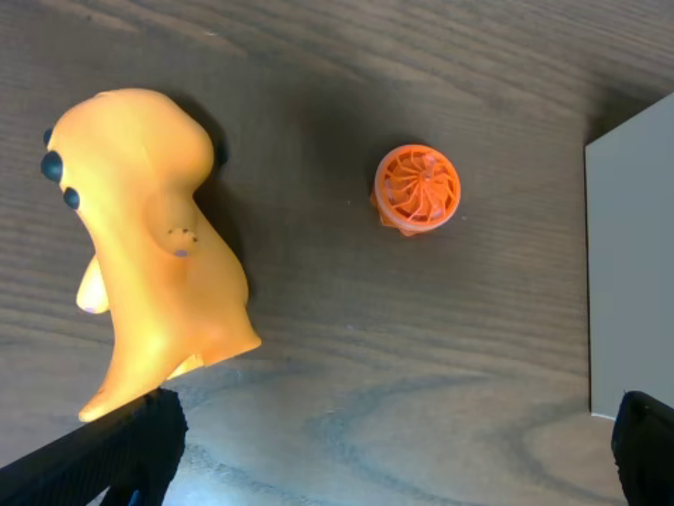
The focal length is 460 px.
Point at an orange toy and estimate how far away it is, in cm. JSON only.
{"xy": [128, 160], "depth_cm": 19.6}
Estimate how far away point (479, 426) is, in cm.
27.6
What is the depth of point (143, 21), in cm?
26.7
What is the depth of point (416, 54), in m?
0.310
